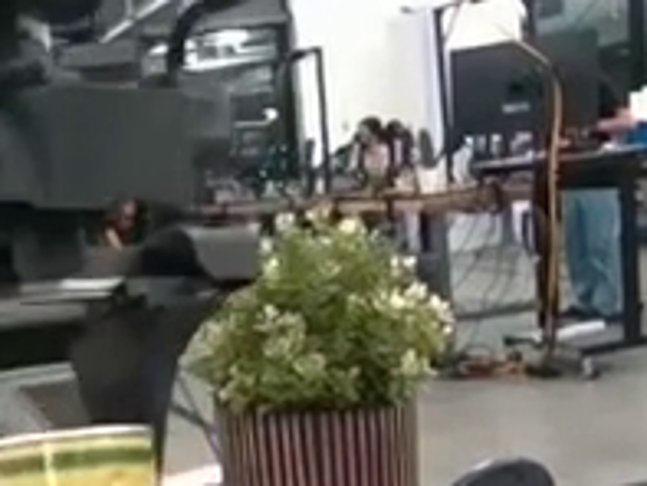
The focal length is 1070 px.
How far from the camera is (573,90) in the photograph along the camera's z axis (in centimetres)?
493.0

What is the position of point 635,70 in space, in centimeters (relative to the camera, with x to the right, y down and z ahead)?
(148.4, -83.1, 601.1)

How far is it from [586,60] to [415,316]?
444.6 cm

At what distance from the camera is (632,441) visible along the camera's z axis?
12.702ft

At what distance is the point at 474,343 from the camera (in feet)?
16.61

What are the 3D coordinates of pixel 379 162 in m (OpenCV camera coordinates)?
(0.232, -0.373, 5.403)

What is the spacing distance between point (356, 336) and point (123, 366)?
0.34m

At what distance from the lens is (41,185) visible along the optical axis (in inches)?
11.29

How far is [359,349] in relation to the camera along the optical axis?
2.230ft

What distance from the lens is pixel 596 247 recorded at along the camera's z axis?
4.94 meters

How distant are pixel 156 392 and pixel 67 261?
0.05 meters

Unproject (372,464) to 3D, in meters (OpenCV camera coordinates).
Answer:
(0.029, 0.140, 0.690)

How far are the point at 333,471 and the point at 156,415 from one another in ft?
1.17

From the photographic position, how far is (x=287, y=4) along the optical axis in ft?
18.19

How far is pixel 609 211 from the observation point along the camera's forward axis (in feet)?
15.92

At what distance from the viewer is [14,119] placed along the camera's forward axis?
0.971ft

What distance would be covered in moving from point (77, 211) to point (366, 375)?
0.40 meters
